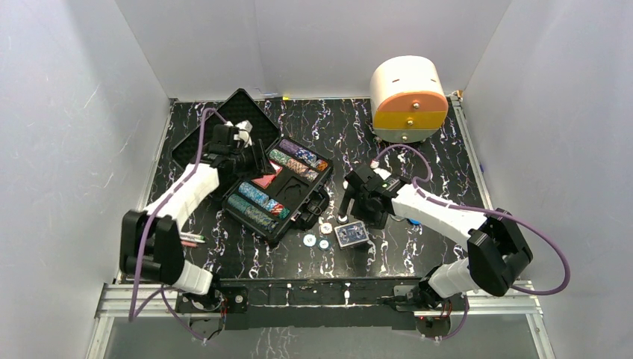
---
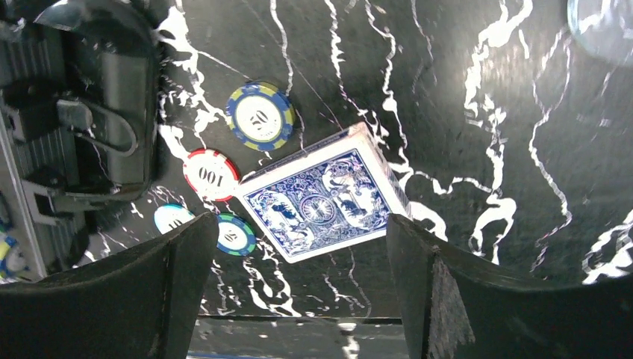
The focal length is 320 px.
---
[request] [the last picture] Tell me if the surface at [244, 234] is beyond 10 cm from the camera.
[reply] yes
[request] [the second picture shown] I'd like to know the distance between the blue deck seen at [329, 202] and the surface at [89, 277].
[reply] 13.0 cm
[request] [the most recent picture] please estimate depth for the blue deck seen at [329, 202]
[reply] 18.9 cm
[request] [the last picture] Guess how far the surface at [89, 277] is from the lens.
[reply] 7.5 cm
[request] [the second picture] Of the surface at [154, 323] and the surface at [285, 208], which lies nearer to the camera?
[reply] the surface at [154, 323]
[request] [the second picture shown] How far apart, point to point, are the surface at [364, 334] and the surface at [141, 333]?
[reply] 23.5 cm
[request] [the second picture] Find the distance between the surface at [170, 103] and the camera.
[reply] 19.8 cm
